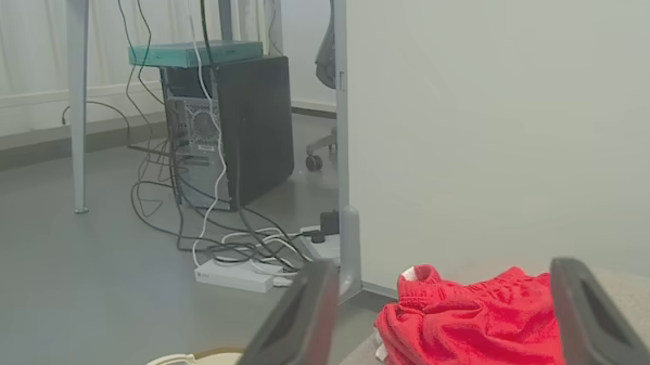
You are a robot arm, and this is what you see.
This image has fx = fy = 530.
Distance of the garment at (470,346) from camera < 20 inches? True or false? true
Give the depth of the surface at (542,127) relative to the camera. 31.3 inches
Distance of the surface at (525,292) from the lens? 14.4 inches
